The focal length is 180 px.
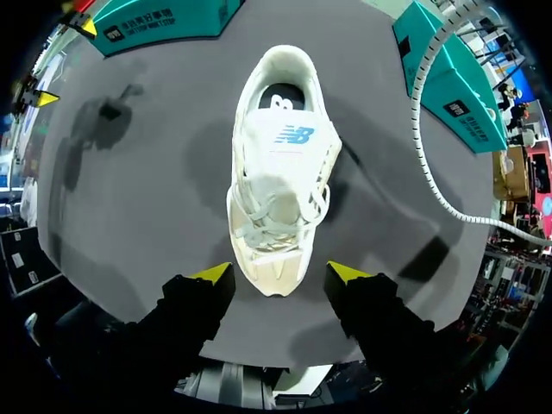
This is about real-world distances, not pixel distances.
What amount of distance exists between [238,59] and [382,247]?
1.317ft

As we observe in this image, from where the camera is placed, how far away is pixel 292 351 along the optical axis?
0.257 meters

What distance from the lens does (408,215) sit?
0.274m

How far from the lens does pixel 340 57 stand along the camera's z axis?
0.834 ft

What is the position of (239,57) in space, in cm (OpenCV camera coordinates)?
(-6.9, -23.8, 23.6)

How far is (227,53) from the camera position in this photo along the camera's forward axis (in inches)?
9.20

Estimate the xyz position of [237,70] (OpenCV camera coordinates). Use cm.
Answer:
(-6.8, -20.7, 23.7)

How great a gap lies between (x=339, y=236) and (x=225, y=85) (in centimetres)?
29.0

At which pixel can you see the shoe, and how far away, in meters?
[280, 172], 0.147 meters

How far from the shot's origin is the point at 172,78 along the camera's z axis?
0.225m

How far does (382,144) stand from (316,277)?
0.242 meters

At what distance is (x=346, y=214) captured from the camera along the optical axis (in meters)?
0.260

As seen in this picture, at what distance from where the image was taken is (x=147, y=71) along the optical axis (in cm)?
21.6

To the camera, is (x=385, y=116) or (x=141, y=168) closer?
(x=141, y=168)

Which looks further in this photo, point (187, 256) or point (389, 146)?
point (389, 146)

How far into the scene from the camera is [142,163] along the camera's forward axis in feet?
0.741

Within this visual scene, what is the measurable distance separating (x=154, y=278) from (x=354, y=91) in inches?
18.22
